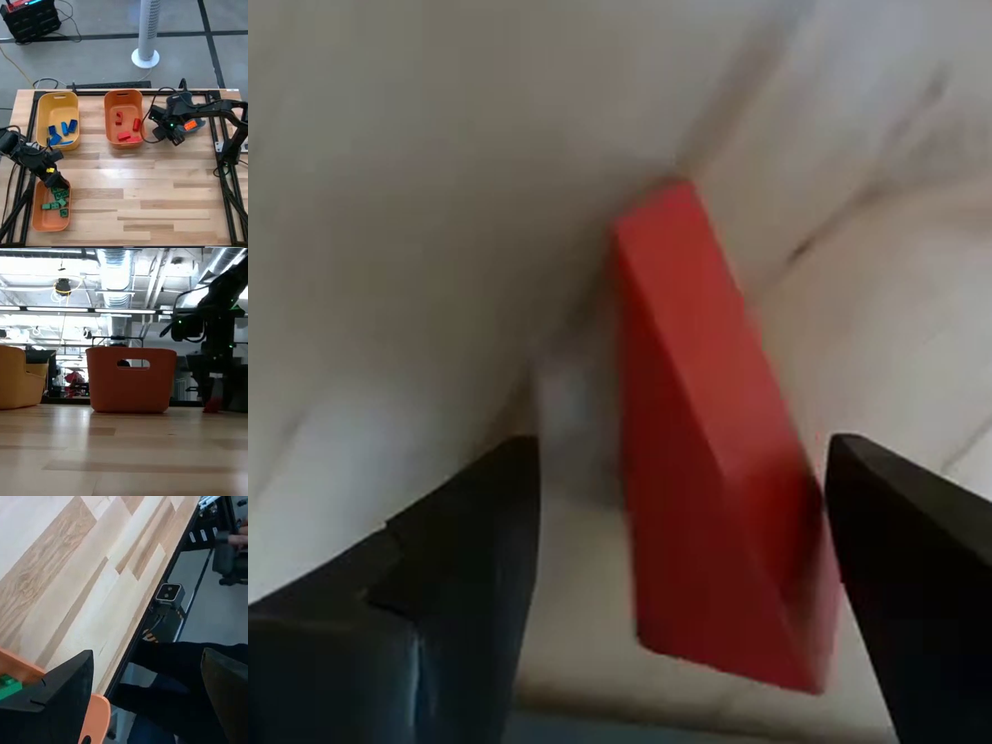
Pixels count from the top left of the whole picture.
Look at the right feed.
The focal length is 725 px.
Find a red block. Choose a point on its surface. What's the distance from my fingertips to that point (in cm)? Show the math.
Where the fingertips would meet: at (678, 471), depth ≈ 10.9 cm
Red block: at (706, 443), depth ≈ 9.7 cm
Ahead = object depth - fingertip depth = 9.7 - 10.9 = -1.2 cm
Right of the fingertips ≈ 0.3 cm
Down from the fingertips ≈ -0.6 cm
Distance = sqrt(ahead^2 + right^2 + down^2) = sqrt((-1.2)^2 + 0.3^2 + (-0.6)^2) = 1.4 cm
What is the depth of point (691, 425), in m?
0.098
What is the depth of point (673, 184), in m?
0.103
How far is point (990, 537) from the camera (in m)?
0.071
